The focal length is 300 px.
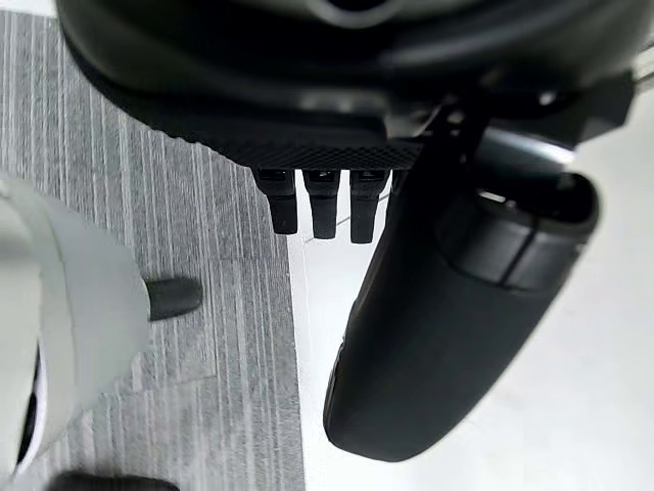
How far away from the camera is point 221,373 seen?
0.562 meters

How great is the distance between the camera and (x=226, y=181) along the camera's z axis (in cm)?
59.8

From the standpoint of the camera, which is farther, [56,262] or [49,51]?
[49,51]

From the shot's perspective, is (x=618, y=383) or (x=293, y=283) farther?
(x=293, y=283)

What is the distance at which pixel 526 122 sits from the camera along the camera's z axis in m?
0.043

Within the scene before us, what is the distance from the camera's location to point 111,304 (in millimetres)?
156

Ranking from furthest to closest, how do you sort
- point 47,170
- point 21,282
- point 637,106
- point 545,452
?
point 47,170 > point 545,452 > point 637,106 > point 21,282

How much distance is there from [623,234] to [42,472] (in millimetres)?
737

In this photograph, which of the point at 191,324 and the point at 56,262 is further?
the point at 191,324

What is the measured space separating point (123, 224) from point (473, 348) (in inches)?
24.09

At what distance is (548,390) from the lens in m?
0.182

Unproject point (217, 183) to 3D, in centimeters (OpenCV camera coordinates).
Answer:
(-24.0, -14.5, 59.0)

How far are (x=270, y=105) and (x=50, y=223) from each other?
0.450 ft

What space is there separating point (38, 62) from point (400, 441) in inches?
29.08

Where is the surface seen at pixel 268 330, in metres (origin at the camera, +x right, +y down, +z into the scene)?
(-0.145, 0.144, 0.607)

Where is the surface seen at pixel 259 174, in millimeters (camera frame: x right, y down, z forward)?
(-30, -31, 113)

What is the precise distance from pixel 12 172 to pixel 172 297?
0.974 ft

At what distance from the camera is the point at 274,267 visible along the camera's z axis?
0.625m

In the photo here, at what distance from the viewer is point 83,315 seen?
0.132 meters

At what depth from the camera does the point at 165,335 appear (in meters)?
0.529

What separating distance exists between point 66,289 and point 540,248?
0.163 metres

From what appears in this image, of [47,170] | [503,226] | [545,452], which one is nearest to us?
[503,226]

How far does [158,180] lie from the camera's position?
0.545 m
